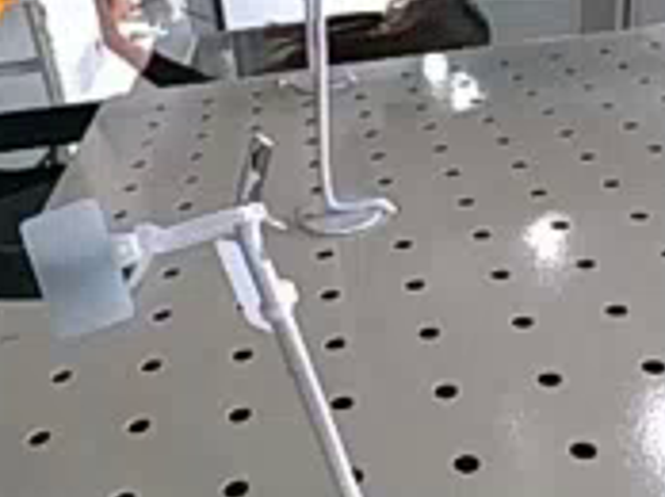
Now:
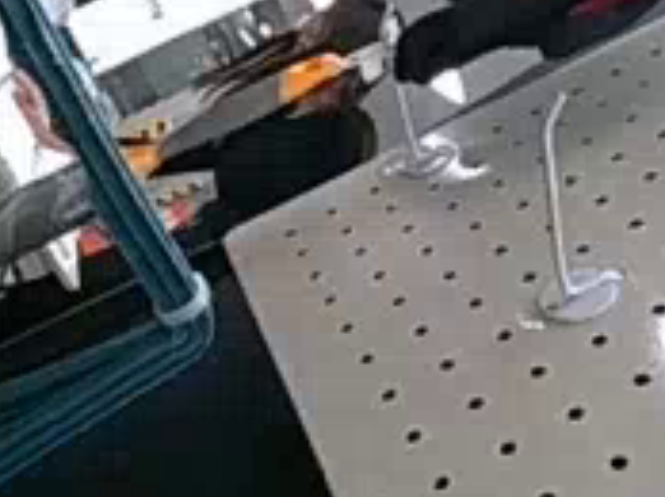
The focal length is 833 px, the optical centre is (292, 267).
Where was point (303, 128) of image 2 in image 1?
hidden
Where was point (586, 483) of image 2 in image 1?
[200, 362]
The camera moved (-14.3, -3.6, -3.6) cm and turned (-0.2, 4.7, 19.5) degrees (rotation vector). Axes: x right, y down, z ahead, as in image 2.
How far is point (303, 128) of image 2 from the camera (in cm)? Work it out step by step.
Match in image 1: hidden, so can't triangulate
Estimated depth ~ 161.9 cm
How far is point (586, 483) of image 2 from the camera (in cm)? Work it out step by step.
Match in image 1: (200, 362)
Lens distortion: small
Corrected for the turn = (200, 362) rotated by (0.2, -4.7, -19.5) degrees = (169, 397)
Parallax in x = 169 - 586 = -417 px
Pixels from centre = 169 - 292 = -123 px
Depth = (focal length * move right - pixels from centre * move ahead) / parallax = (833 * (-14.3) - (-123) * (-3.6)) / (-417) = (-11911.9 - 442.8) / (-417) = -12354.7 / (-417) = 29.6 cm
